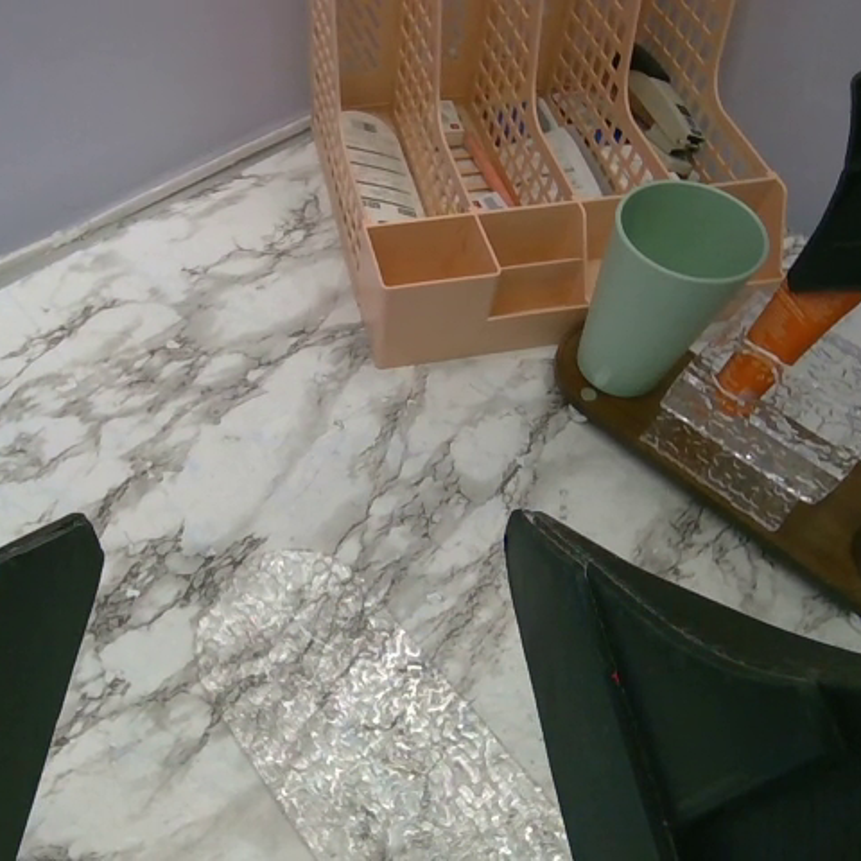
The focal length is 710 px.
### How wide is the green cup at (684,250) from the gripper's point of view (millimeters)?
The green cup at (684,250): about 76 millimeters.

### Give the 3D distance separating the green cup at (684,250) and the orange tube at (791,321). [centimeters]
Straight line: 8.6 centimeters.

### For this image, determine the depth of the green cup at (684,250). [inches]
Somewhere near 18.0 inches.

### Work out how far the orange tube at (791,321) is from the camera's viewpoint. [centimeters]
Roughly 40.3 centimeters.

